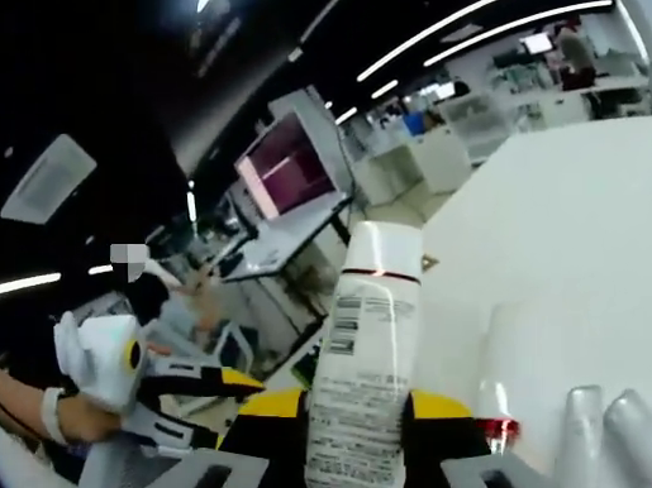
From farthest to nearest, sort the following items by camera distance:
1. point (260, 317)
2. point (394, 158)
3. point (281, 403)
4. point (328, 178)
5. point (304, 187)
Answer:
point (394, 158)
point (260, 317)
point (304, 187)
point (328, 178)
point (281, 403)

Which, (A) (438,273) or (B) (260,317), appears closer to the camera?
(A) (438,273)

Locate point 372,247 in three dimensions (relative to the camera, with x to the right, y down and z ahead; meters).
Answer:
(0.023, 0.002, 0.131)

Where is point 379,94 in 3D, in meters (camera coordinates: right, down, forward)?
(0.857, -2.681, 4.158)

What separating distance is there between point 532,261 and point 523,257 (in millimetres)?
17

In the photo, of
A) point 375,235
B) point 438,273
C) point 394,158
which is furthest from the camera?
point 394,158

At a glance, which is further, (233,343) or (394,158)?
(394,158)

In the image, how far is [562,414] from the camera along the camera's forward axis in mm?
107

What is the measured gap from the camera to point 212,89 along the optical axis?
21.42 inches

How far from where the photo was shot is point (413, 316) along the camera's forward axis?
10.7 centimetres

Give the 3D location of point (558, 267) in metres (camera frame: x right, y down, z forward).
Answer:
(0.270, 0.021, 0.226)

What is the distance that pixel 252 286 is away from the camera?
163.0cm

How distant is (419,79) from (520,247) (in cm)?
463.2

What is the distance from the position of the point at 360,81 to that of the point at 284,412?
5073 millimetres

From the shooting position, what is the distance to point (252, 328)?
163.0 centimetres

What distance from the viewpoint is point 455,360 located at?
22.7 cm

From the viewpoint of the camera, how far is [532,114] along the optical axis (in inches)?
59.06

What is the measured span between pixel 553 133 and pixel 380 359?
982 millimetres

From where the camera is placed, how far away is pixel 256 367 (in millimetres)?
1515

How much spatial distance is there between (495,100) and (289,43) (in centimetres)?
158.0

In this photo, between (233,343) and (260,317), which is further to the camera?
(260,317)

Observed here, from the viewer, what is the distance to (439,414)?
0.073 m

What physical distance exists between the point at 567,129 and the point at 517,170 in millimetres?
392
